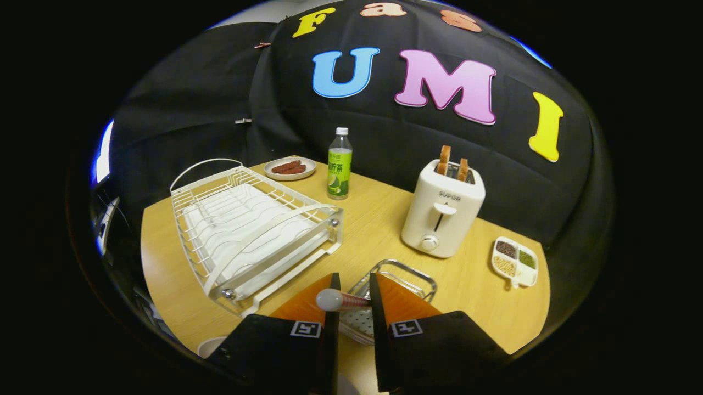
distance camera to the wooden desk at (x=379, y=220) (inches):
16.1
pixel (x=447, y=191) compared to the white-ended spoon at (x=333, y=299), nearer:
white-ended spoon at (x=333, y=299)
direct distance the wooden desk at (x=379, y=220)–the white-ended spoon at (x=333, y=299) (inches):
13.2
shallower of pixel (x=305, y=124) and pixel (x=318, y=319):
pixel (x=318, y=319)
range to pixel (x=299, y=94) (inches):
25.3
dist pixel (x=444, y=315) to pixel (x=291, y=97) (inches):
37.4
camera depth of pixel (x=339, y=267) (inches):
10.8
